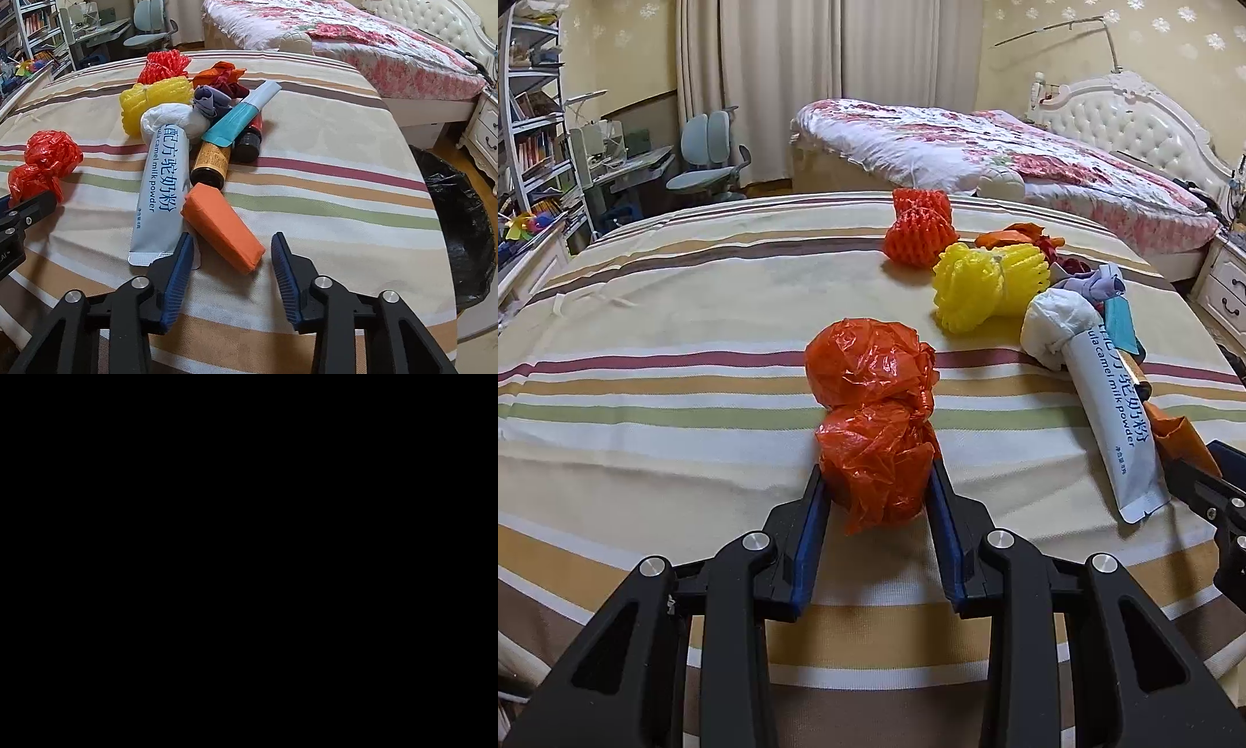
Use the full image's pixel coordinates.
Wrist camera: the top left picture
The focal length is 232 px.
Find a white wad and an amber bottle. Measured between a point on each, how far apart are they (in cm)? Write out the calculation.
White wad: at (172, 120), depth ≈ 16.1 cm
Amber bottle: at (212, 163), depth ≈ 15.1 cm
Offset in the image plane ≈ 4.5 cm
Depth offset = 16.1 - 15.1 = 1.0 cm
Total distance = sqrt(offset in the image plane^2 + depth offset^2) = sqrt(4.5^2 + 1.0^2) = 4.6 cm
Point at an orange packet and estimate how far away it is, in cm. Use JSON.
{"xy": [223, 226], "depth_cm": 11.6}
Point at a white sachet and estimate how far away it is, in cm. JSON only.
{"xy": [161, 198], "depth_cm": 13.4}
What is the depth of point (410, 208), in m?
0.15
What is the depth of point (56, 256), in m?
0.13
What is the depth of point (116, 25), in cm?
160.6
